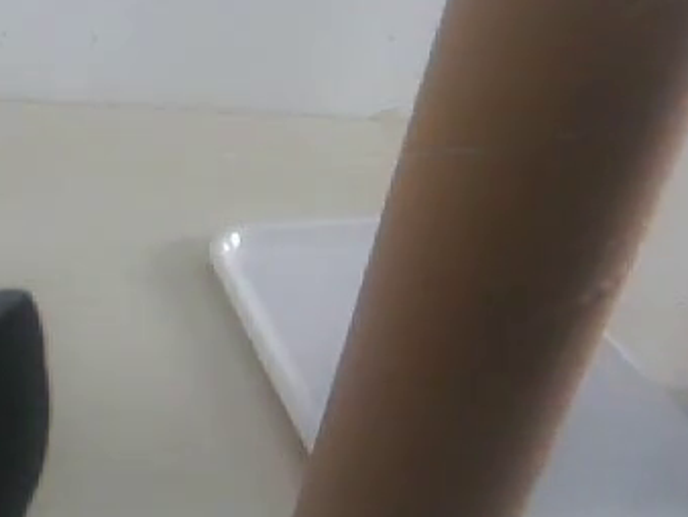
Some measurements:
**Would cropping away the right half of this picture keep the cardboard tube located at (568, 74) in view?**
No.

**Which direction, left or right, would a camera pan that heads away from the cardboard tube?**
Left.

